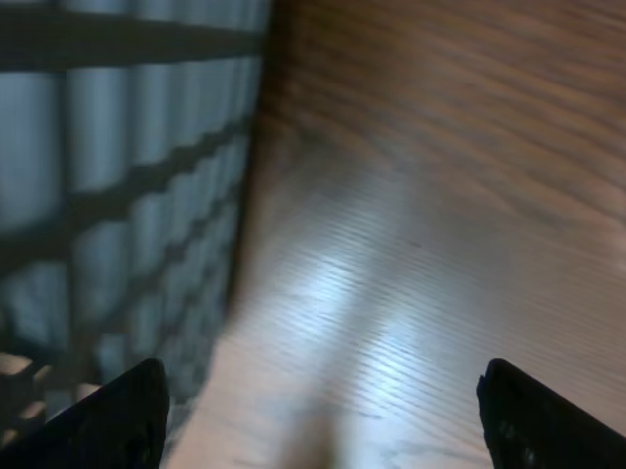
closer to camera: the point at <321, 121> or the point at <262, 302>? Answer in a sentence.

That's the point at <321, 121>.

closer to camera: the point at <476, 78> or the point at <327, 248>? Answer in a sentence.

That's the point at <476, 78>.

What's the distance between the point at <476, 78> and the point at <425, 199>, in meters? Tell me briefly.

Roughly 0.070 m in a straight line.

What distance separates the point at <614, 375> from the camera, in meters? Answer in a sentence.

The depth is 0.260 m.

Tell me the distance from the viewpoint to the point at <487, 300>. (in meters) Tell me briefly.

0.261 m.

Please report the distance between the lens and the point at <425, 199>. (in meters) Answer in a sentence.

I'd say 0.247 m.

